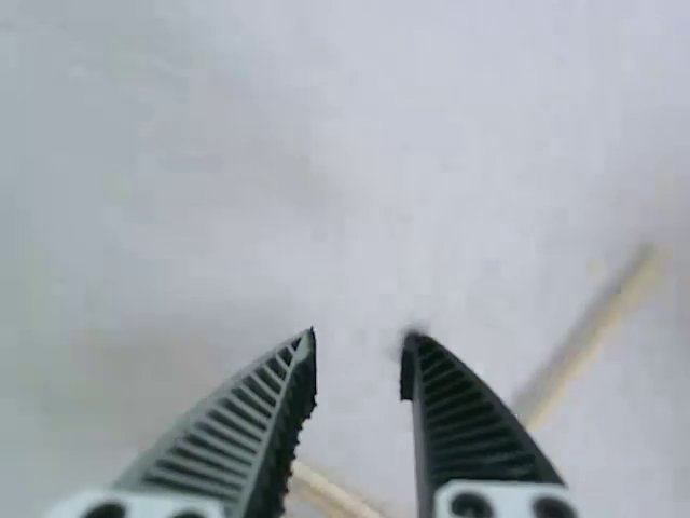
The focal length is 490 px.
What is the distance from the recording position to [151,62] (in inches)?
7.56

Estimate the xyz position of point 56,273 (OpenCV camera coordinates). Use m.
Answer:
(-0.118, 0.006, 0.200)

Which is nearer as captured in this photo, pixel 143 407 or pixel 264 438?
pixel 264 438

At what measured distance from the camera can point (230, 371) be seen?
0.196m

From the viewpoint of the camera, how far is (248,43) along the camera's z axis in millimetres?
188

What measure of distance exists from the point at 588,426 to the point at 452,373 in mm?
105

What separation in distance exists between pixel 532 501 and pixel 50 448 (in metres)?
0.208

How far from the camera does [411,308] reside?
187 millimetres

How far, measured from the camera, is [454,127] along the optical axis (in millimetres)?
181

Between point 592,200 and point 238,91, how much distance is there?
5.44 inches

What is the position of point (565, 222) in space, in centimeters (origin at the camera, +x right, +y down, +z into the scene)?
(8.0, -1.3, 17.9)

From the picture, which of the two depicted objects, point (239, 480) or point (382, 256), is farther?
point (382, 256)

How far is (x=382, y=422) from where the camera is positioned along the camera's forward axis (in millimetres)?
192

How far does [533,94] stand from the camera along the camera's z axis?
0.582 ft

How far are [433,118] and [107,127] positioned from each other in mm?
128

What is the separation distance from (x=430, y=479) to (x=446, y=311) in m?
0.106

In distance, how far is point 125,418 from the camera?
0.661 feet

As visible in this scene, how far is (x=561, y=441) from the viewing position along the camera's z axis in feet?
0.611

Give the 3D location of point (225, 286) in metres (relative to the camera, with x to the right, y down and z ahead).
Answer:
(-0.047, 0.011, 0.193)

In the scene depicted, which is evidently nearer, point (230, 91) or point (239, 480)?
point (239, 480)

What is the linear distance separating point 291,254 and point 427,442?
11.0 centimetres
